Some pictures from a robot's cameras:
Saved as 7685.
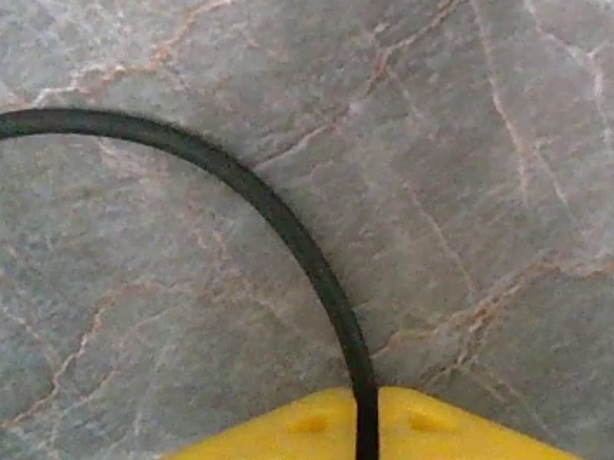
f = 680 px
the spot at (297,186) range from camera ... 88 millimetres
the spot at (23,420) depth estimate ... 102 millimetres
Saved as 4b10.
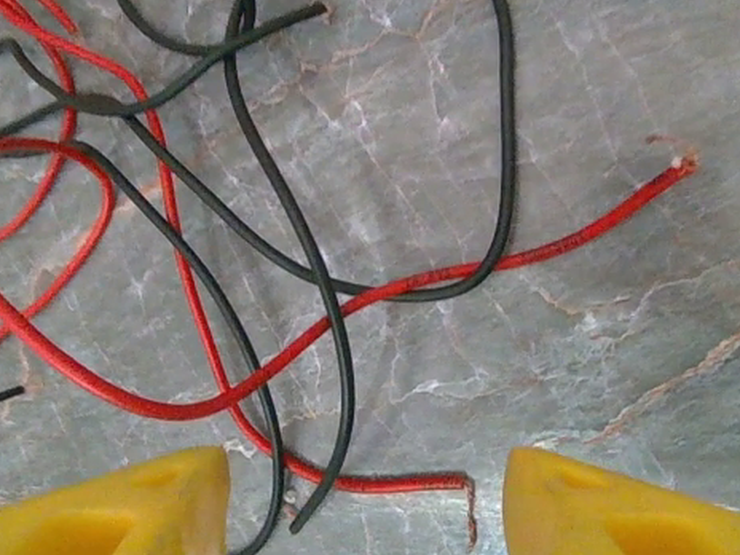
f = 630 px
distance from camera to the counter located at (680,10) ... 132 millimetres
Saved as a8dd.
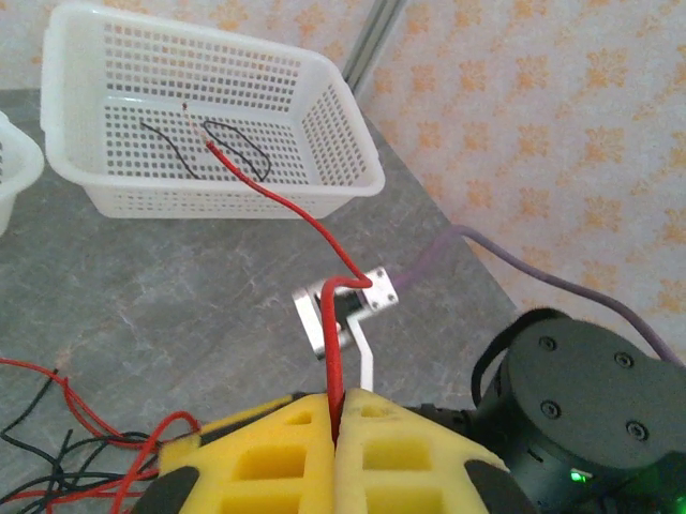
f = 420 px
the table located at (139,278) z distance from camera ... 435 millimetres
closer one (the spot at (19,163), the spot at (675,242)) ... The spot at (19,163)
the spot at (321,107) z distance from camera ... 613 millimetres
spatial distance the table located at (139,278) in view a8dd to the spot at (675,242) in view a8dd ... 633 millimetres
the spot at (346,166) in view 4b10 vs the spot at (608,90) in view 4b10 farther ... The spot at (346,166) in view 4b10
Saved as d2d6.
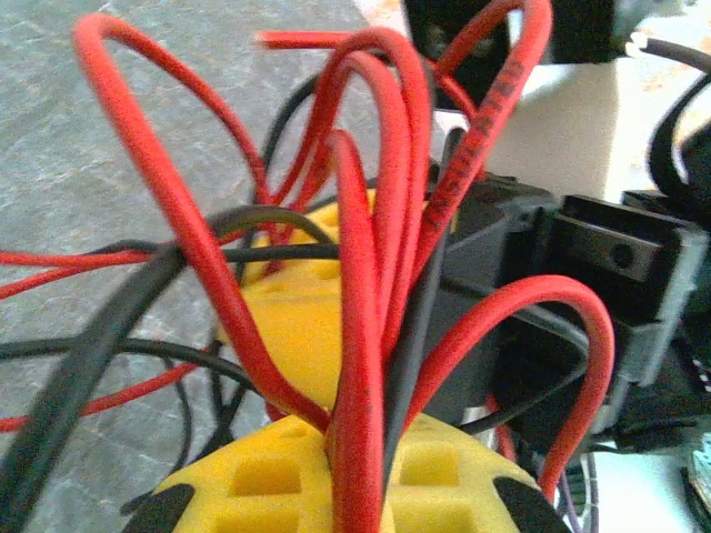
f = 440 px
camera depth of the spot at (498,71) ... 113 millimetres
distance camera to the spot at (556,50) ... 104 millimetres
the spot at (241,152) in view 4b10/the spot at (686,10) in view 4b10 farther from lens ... The spot at (241,152) in view 4b10
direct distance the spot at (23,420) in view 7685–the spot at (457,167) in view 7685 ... 70 millimetres
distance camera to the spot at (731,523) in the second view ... 69 millimetres
